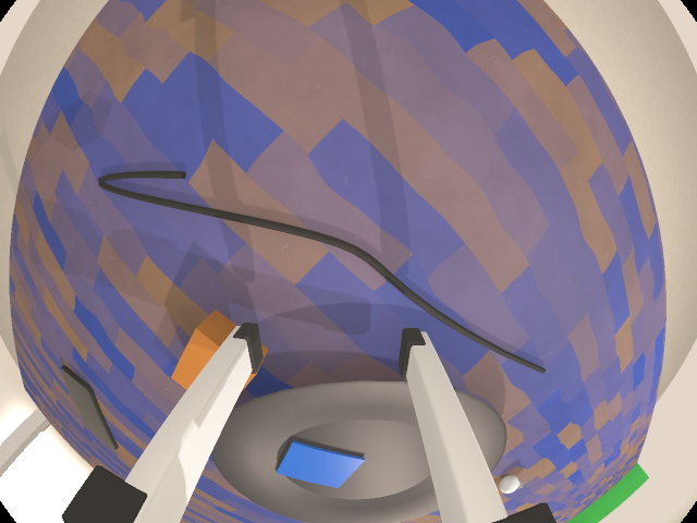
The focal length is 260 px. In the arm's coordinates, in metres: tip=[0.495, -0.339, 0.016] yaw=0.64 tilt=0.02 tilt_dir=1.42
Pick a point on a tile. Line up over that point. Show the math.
Tile: at (318, 464)
Where the gripper would land: (331, 325)
Gap right in the image ≈ -0.013 m
Gap up in the image ≈ -0.140 m
Image right, in the arm's axes = (cos(yaw), sin(yaw)) = (cos(0.64), sin(0.64)) = (0.802, 0.597)
Image up, in the arm's axes = (-sin(yaw), cos(yaw)) = (-0.597, 0.802)
Move = gap right · image right + gap up · image up = -0.013 · (0.802, 0.597) + (-0.140) · (-0.597, 0.802) = (0.073, -0.120) m
Goal = tip + move = (0.495, -0.339) + (0.073, -0.120) = (0.568, -0.459) m
Length of the move = √(0.073² + (-0.120)²) = 0.140 m
Already lined up (within 0.02 m)? 0.140 ≥ 0.02, so no
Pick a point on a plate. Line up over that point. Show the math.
Plate: at (350, 430)
Where the gripper would land: (331, 325)
Gap right in the image ≈ 0.014 m
Gap up in the image ≈ -0.092 m
Image right, in the arm's axes = (cos(yaw), sin(yaw)) = (cos(0.64), sin(0.64)) = (0.802, 0.597)
Image up, in the arm's axes = (-sin(yaw), cos(yaw)) = (-0.597, 0.802)
Move = gap right · image right + gap up · image up = 0.014 · (0.802, 0.597) + (-0.092) · (-0.597, 0.802) = (0.066, -0.065) m
Goal = tip + move = (0.495, -0.339) + (0.066, -0.065) = (0.561, -0.404) m
Length of the move = √(0.066² + (-0.065)²) = 0.093 m
Already lined up (within 0.02 m)? 0.093 ≥ 0.02, so no
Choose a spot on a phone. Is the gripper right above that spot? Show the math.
Phone: at (92, 406)
Where the gripper would land: (331, 325)
Gap right in the image ≈ -0.313 m
Gap up in the image ≈ -0.156 m
Image right, in the arm's axes = (cos(yaw), sin(yaw)) = (cos(0.64), sin(0.64)) = (0.802, 0.597)
Image up, in the arm's axes = (-sin(yaw), cos(yaw)) = (-0.597, 0.802)
Move = gap right · image right + gap up · image up = -0.313 · (0.802, 0.597) + (-0.156) · (-0.597, 0.802) = (-0.158, -0.312) m
Goal = tip + move = (0.495, -0.339) + (-0.158, -0.312) = (0.337, -0.651) m
Length of the move = √((-0.158)² + (-0.312)²) = 0.350 m
Lined up (within 0.02 m)? 0.350 ≥ 0.02, so no
